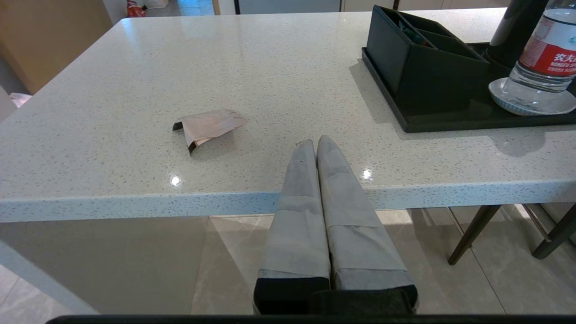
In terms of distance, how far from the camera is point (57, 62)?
1.699 metres

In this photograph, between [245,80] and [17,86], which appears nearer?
[245,80]

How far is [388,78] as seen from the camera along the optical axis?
1.431 feet

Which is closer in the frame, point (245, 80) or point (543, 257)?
point (245, 80)

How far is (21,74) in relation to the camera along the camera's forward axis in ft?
4.811

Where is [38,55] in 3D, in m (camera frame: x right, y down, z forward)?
(-1.340, -0.590, 1.565)

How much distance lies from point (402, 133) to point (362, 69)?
0.594 ft

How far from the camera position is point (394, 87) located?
1.346 ft

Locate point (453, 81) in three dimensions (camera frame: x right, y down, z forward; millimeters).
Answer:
(226, -113, 396)

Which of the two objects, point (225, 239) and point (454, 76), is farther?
point (225, 239)

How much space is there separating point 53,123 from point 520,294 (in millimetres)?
1428

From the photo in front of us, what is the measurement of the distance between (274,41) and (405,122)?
1.173ft

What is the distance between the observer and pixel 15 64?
4.702ft

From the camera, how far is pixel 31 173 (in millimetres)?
334

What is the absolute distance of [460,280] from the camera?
108.2 centimetres

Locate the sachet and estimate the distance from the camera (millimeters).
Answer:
(210, 126), 361 millimeters

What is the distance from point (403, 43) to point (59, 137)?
467 mm

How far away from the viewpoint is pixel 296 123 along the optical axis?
0.400 metres
